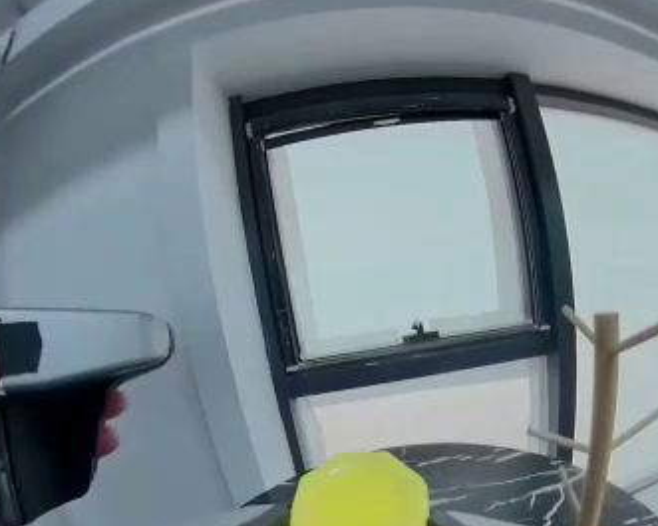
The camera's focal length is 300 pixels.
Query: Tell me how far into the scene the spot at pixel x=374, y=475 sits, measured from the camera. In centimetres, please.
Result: Approximately 8.1 centimetres
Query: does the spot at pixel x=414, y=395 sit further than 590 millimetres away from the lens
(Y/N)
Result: Y
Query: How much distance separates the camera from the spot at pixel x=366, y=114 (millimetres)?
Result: Approximately 938 millimetres
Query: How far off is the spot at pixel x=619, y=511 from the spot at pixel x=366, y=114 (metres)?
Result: Approximately 1.130 metres
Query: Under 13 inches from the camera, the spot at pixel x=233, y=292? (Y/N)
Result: N
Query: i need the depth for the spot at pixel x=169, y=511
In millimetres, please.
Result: Approximately 544 millimetres
